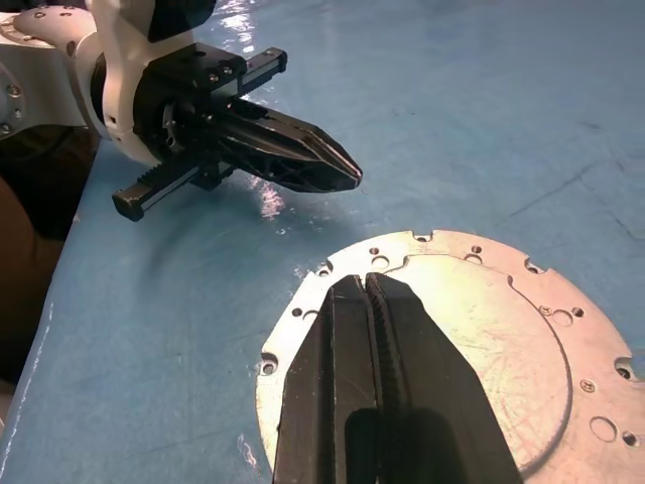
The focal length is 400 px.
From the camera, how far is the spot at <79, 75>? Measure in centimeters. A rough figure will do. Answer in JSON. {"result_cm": 19}
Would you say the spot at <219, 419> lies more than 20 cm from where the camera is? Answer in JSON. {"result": false}
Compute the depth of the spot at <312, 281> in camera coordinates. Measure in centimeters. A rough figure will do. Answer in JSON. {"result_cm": 13}
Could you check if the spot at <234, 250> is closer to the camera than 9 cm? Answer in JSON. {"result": false}
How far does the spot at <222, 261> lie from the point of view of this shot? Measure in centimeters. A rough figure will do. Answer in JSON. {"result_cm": 18}
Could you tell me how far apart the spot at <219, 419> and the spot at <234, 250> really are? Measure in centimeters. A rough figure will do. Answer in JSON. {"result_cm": 8}
